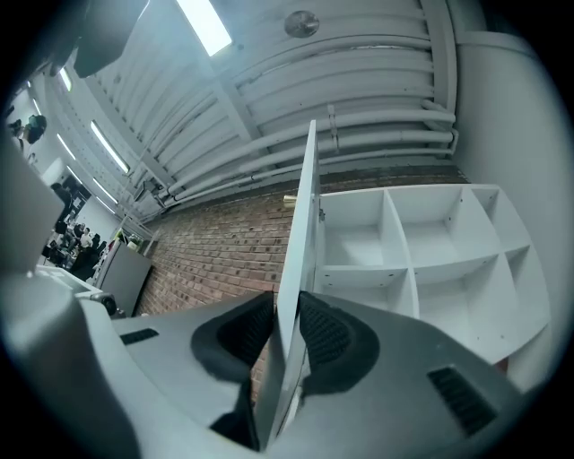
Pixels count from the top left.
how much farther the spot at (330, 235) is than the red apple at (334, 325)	not visible
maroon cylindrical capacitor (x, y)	can't see any maroon cylindrical capacitor
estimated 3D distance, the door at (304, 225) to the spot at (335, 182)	40.3 inches
